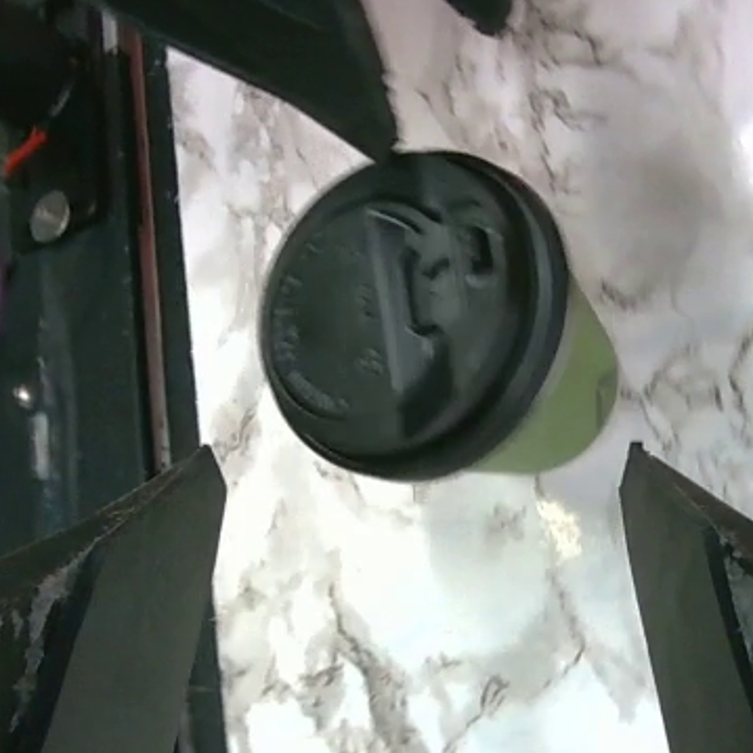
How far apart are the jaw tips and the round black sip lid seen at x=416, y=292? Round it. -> 7cm
